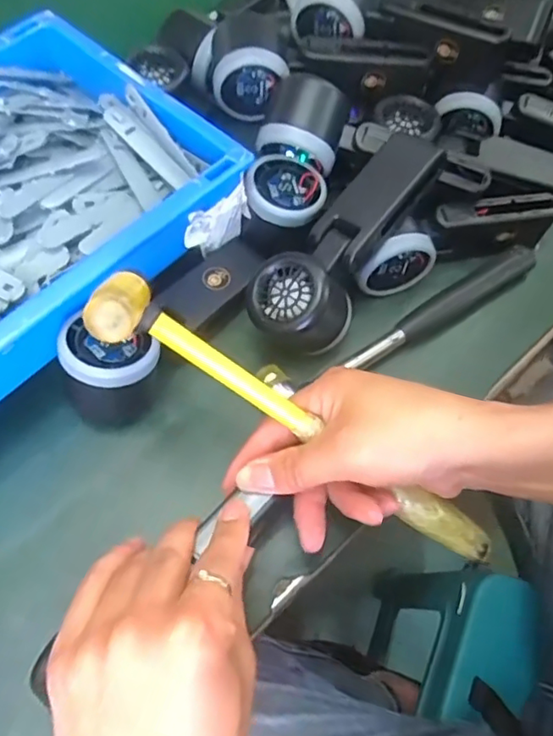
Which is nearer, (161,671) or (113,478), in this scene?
(161,671)

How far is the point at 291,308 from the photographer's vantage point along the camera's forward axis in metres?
0.370

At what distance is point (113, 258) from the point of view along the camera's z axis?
36.3 centimetres

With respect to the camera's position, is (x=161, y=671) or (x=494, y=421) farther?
(x=494, y=421)

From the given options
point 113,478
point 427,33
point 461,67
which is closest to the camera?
point 113,478

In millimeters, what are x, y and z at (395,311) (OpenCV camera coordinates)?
(89, -43, 441)

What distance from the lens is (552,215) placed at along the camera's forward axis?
0.440m

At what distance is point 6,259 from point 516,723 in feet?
1.663

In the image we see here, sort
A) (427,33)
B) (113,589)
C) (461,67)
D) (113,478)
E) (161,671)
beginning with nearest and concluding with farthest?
(161,671)
(113,589)
(113,478)
(427,33)
(461,67)

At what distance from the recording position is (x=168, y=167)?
16.29 inches

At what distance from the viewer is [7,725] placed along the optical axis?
1.053 feet

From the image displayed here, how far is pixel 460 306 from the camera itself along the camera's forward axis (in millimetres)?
427

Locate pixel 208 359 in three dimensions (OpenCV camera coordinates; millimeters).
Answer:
(-35, -5, 313)

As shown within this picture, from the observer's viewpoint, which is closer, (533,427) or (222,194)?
(533,427)

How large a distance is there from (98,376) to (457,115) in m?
0.345

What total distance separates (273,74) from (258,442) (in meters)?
0.272

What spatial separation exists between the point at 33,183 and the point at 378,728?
487 mm

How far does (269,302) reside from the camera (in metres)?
0.382

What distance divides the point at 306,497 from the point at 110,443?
0.135m

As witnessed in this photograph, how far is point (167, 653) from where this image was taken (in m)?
0.233

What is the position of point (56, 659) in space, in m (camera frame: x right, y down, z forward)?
(-0.093, 0.124, 0.256)

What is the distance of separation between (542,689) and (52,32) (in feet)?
2.152

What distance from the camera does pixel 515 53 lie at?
0.497 meters
